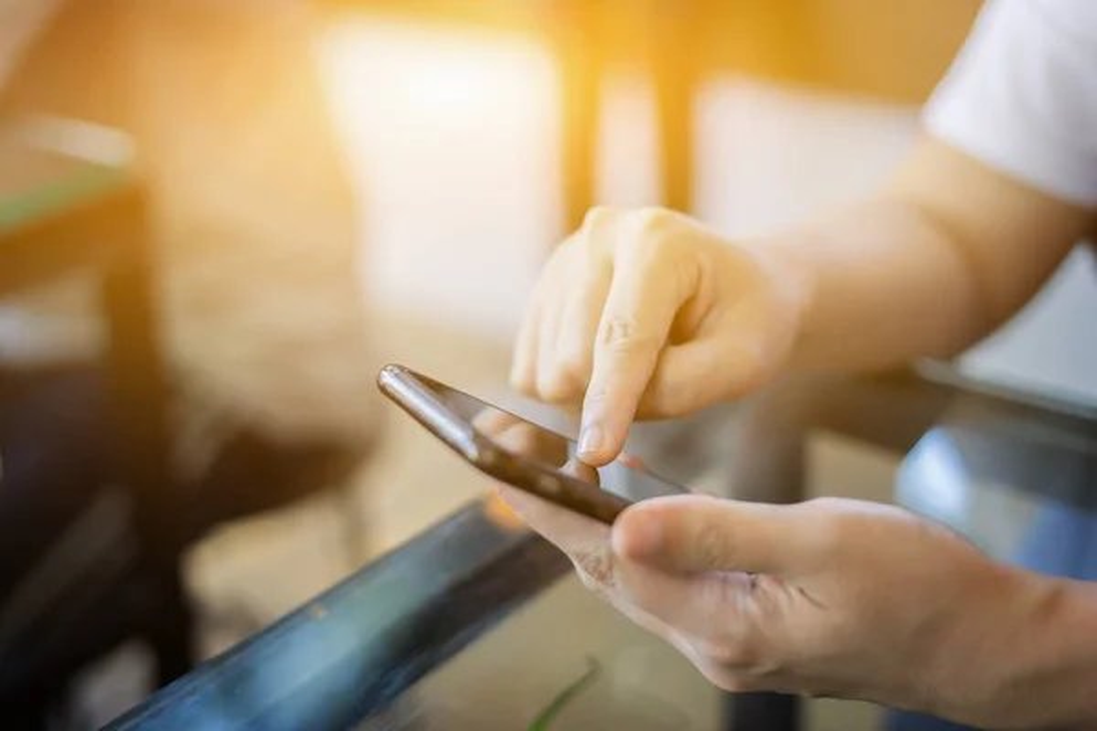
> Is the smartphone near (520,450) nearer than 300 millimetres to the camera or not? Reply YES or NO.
NO.
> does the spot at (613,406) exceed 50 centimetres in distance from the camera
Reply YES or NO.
YES.
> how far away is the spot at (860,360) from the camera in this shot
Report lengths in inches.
33.0 inches.
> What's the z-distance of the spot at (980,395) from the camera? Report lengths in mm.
843 millimetres.
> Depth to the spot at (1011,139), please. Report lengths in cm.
85.8 centimetres.
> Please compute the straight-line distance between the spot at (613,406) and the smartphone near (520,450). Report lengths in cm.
7.9 centimetres.
